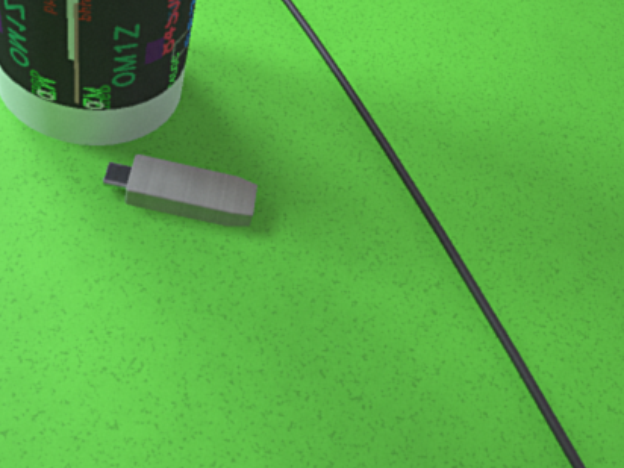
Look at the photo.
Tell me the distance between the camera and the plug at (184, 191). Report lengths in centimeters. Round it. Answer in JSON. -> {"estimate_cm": 19}
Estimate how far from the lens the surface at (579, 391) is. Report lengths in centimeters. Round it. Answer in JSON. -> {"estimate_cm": 20}
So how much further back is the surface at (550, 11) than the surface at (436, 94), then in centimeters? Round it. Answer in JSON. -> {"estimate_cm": 5}
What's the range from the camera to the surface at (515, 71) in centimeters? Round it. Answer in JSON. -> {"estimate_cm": 28}
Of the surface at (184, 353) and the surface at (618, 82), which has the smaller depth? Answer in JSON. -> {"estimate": "surface at (184, 353)"}
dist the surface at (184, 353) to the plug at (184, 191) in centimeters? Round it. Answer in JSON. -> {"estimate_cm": 5}
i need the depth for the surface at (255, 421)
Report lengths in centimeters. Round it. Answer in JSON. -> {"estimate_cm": 17}
